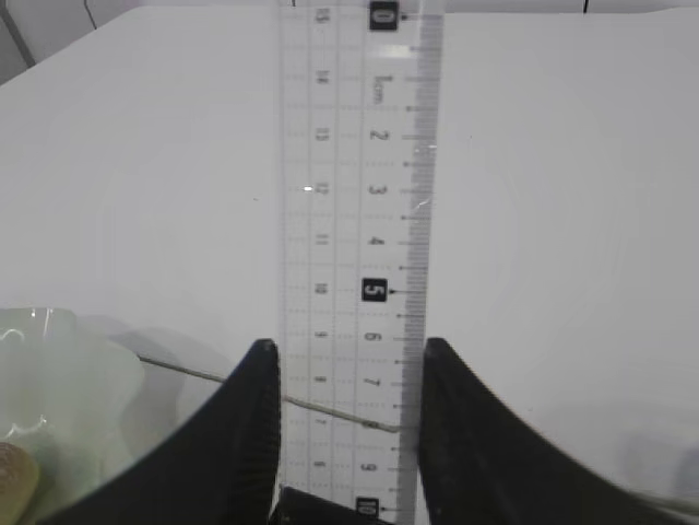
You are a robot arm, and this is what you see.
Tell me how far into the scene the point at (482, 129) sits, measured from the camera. 47.6 cm.
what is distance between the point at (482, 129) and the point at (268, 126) 20.8 cm.
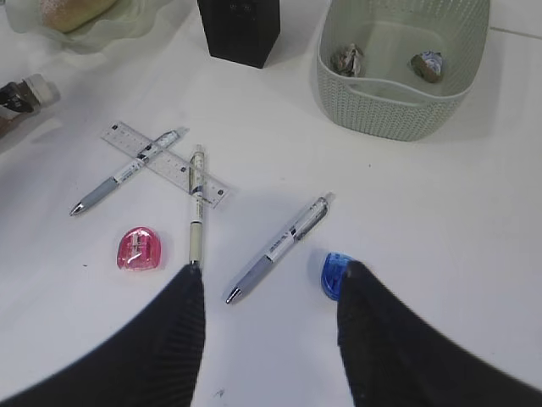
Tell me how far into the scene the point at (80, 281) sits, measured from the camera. 40.1 cm.
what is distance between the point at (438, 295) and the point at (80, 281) 33.5 cm.
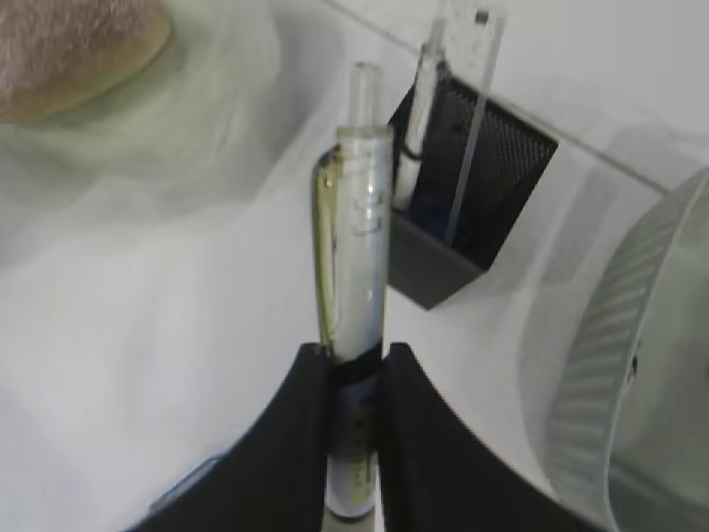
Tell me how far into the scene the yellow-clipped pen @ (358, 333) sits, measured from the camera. 10.8 cm.
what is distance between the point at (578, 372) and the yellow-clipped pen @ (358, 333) 22.1 cm.
